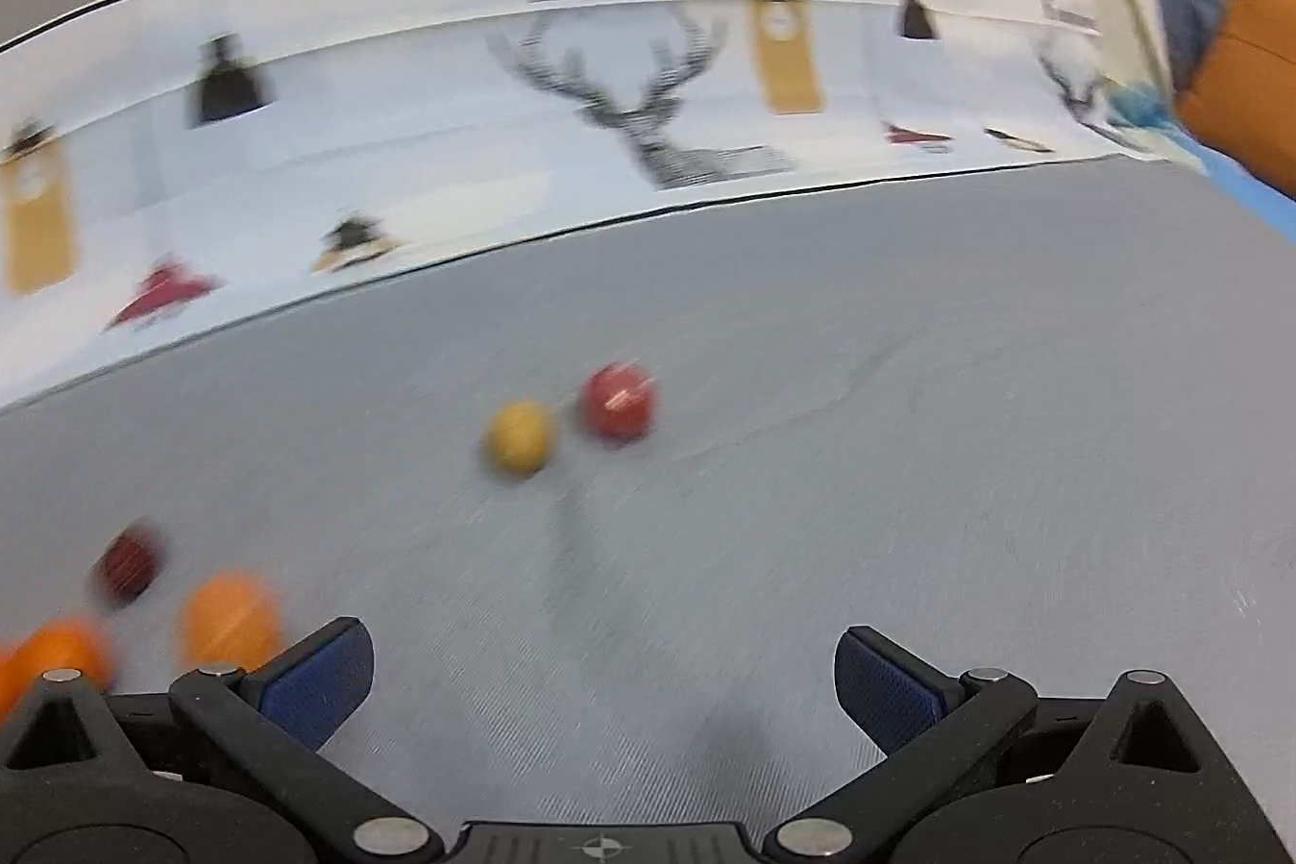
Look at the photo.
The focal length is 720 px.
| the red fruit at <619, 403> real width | 2.8 cm |
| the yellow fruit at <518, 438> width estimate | 2.7 cm |
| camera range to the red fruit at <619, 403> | 27.3 cm |
